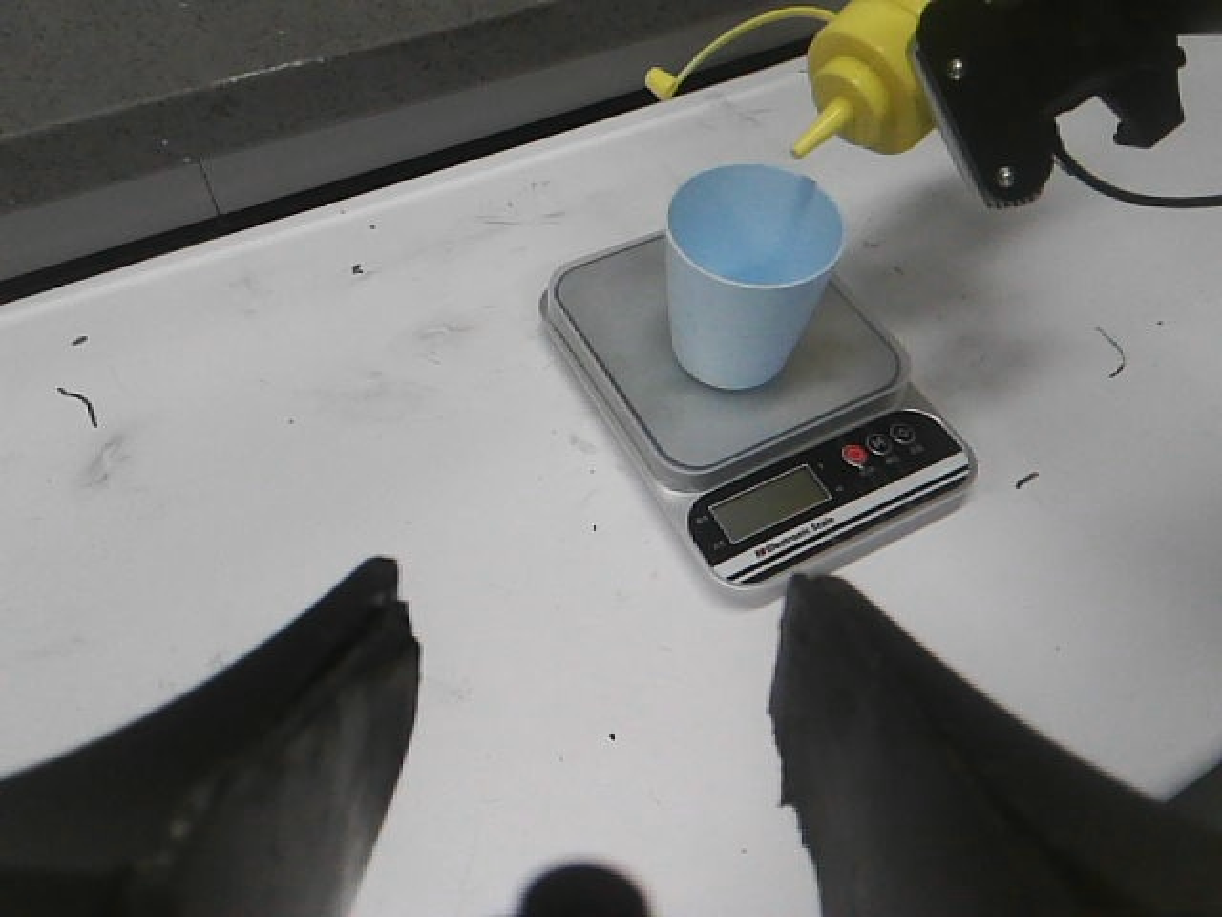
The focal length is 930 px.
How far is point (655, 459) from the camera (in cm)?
42.2
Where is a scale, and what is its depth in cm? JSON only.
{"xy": [808, 469], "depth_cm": 43.6}
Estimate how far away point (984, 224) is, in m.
0.575
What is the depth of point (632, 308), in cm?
47.2
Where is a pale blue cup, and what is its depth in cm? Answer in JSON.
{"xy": [753, 230], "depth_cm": 43.0}
